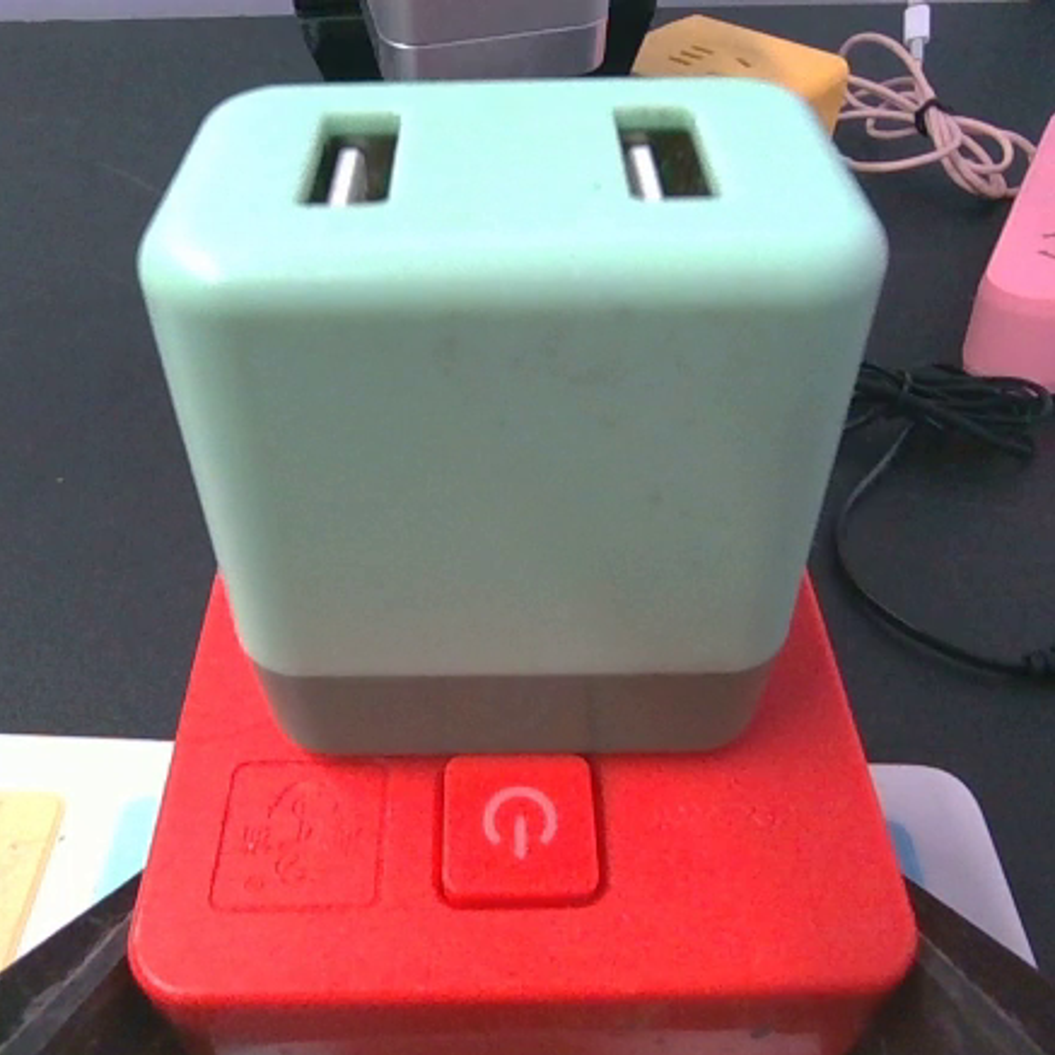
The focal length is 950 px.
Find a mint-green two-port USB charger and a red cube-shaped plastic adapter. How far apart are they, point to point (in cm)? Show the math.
Mint-green two-port USB charger: at (513, 348), depth: about 5.1 cm
Red cube-shaped plastic adapter: at (421, 954), depth: about 6.8 cm
Difference across the image: about 4.0 cm
Depth difference = 6.8 - 5.1 = 1.7 cm
Distance = sqrt(difference across the image^2 + depth difference^2) = sqrt(4.0^2 + 1.7^2) = 4.3 cm
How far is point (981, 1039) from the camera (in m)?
0.06
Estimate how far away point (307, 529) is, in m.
0.06
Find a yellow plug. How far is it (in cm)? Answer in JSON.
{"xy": [696, 47], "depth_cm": 26.8}
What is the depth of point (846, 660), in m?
0.20
